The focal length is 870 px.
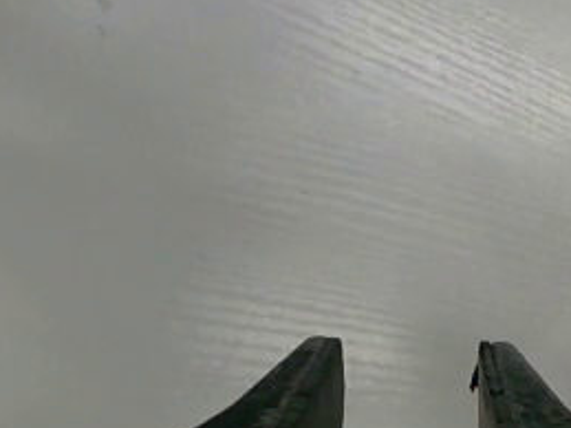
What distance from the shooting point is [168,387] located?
28.8 cm

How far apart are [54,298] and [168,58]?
0.259ft

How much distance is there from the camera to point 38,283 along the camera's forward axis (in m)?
0.269

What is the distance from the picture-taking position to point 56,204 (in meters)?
0.265

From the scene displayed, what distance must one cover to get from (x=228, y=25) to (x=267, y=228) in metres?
0.064

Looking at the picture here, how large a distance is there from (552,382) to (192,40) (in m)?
0.189

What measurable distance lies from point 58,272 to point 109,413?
49 millimetres

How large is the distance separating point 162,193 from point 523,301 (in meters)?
0.140

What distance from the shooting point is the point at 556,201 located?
311 mm

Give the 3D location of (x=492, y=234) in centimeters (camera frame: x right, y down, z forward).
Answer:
(7.5, 0.8, 30.7)

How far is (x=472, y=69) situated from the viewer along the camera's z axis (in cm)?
28.9

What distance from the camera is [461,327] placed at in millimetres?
313

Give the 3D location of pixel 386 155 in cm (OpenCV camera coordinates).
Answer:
(3.4, -1.9, 28.8)

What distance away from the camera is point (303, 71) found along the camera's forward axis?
274mm

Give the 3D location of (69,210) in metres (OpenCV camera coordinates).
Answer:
(-0.061, -0.001, 0.266)

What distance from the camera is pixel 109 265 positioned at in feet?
0.896

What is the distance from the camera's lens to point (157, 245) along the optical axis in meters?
0.275
